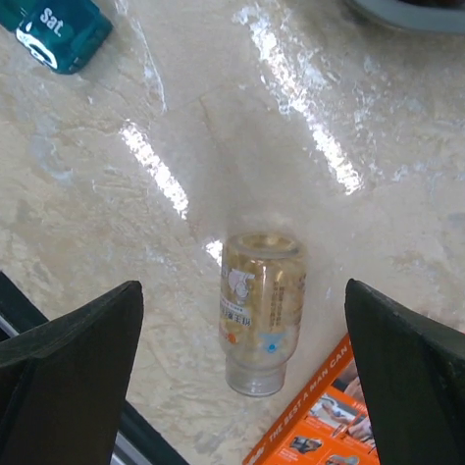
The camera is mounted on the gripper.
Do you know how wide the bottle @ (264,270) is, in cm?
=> The bottle @ (264,270): about 4.7 centimetres.
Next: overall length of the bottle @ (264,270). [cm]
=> It measures roughly 10.2 centimetres.
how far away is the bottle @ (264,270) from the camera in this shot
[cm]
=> 20.9 centimetres.
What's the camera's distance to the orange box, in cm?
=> Maybe 27.2 centimetres.
